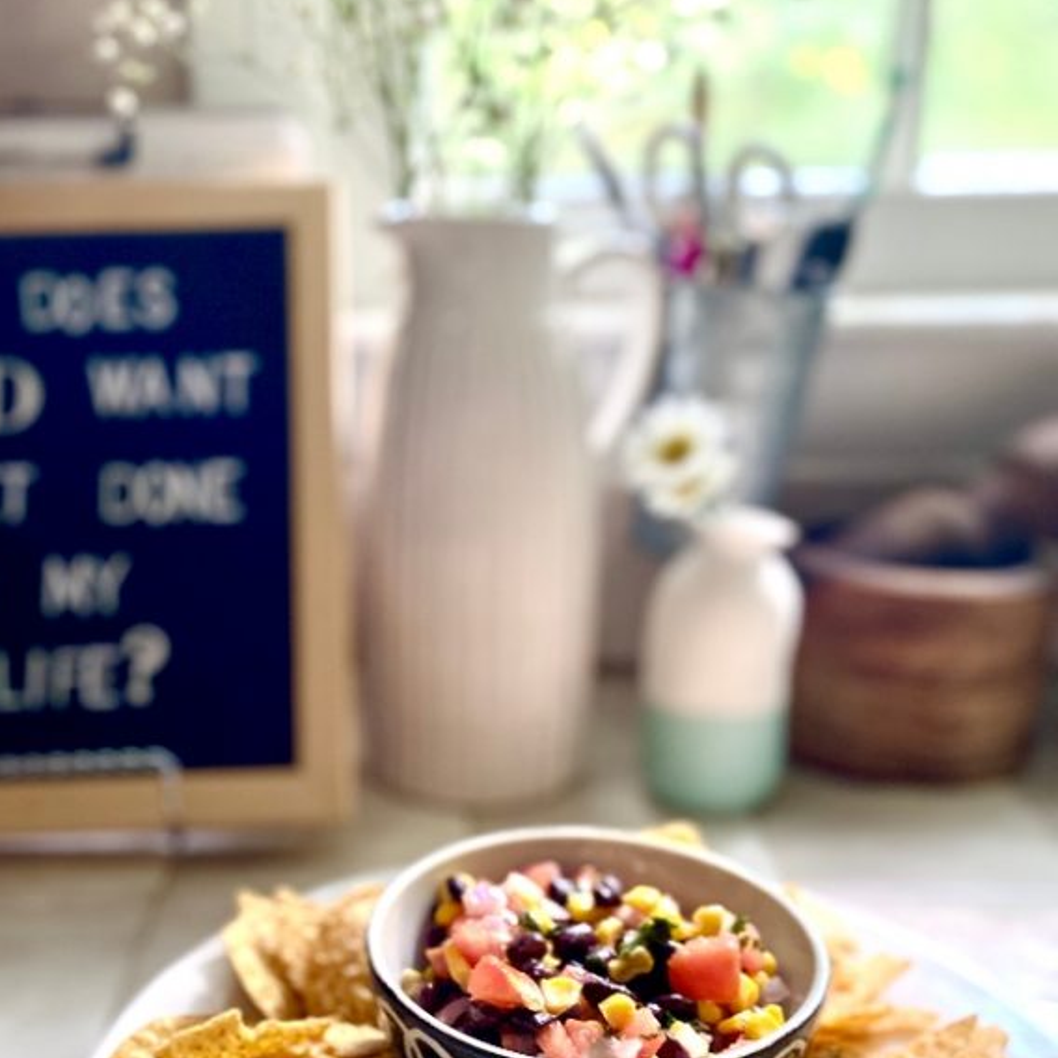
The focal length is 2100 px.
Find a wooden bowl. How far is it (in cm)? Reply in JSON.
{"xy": [919, 667], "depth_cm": 89.3}
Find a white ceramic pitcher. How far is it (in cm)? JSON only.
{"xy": [488, 516], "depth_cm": 85.6}
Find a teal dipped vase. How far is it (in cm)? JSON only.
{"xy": [721, 664], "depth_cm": 87.0}
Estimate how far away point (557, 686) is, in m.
0.894
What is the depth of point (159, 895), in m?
0.826
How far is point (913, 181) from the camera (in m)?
1.041
